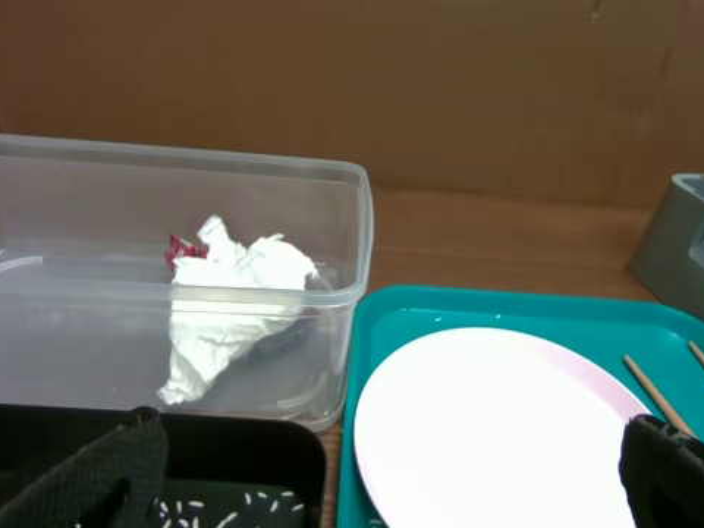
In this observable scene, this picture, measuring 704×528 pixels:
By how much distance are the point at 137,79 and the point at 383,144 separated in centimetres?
29.6

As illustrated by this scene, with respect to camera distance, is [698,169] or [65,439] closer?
[65,439]

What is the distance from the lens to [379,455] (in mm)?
259

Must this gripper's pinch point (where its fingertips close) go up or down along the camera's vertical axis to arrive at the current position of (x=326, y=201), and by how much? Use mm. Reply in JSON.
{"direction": "up", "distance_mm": 84}

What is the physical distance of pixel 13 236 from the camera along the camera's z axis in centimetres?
41.9

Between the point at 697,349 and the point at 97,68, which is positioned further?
the point at 97,68

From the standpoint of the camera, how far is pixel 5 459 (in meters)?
0.259

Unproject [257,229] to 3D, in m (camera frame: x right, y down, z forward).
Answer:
(-0.078, -0.029, 0.407)

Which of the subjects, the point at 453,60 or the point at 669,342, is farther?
the point at 453,60

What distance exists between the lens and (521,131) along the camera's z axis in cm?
56.5

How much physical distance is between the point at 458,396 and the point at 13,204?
14.77 inches

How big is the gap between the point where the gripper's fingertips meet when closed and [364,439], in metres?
0.176

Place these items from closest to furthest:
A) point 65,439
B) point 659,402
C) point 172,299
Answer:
point 172,299
point 65,439
point 659,402

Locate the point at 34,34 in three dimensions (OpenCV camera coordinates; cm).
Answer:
(-35.1, -25.5, 56.0)

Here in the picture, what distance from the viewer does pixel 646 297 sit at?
17.15 inches

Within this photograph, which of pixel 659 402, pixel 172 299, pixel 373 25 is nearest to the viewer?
pixel 172 299

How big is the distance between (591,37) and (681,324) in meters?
0.328

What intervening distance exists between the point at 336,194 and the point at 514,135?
300 millimetres

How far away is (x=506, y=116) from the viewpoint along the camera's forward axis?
0.558m

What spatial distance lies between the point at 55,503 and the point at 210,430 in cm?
18.2

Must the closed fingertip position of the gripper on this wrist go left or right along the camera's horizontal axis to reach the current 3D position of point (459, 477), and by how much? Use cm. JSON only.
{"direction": "right", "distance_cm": 5.3}

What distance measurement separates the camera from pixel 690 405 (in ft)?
1.033

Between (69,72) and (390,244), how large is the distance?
16.81 inches

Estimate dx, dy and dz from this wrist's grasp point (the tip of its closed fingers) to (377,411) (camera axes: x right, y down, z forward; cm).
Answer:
(0.8, 5.2, 18.3)

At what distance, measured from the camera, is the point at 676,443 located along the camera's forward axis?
0.243ft

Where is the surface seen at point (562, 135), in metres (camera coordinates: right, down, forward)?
(0.259, -0.158, 0.564)

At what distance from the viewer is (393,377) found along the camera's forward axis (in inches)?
11.57
